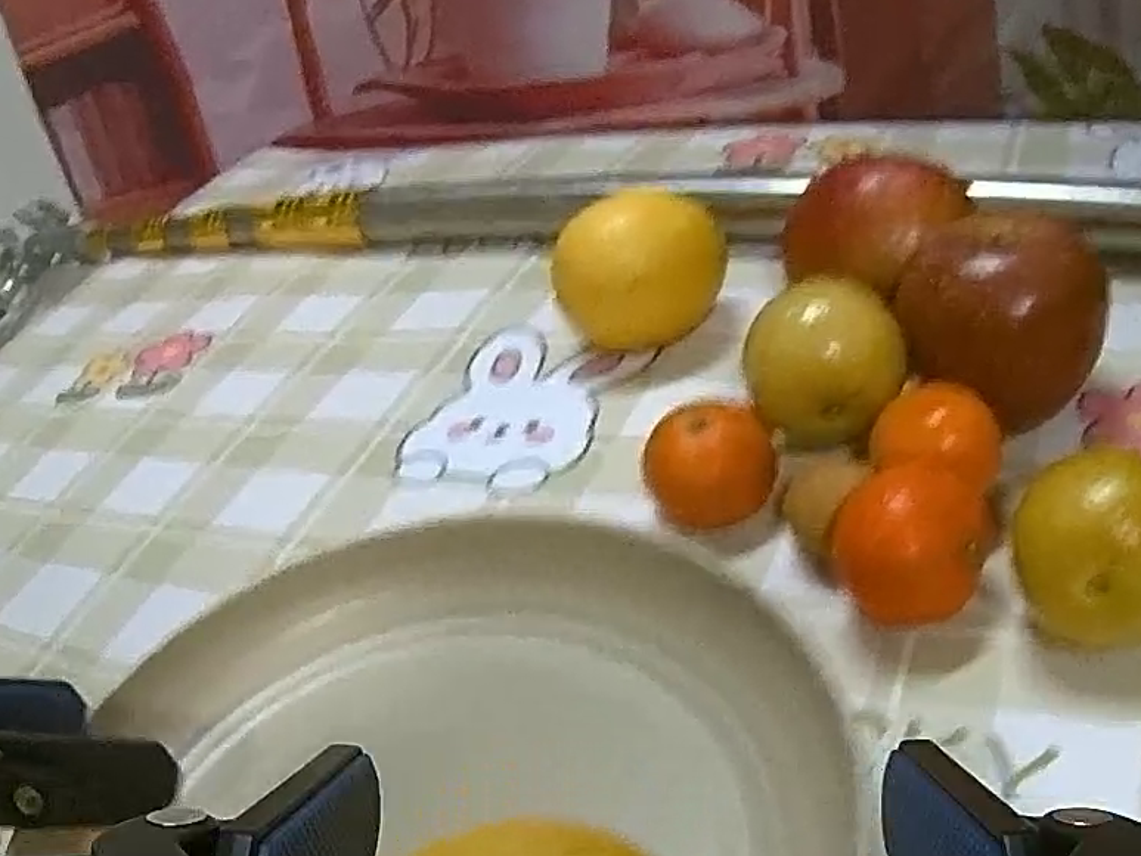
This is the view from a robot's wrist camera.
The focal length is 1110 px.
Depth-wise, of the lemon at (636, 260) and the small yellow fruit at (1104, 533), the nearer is the small yellow fruit.
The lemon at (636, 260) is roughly 2.3 in across.
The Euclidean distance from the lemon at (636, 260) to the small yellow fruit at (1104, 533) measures 7.6 in.
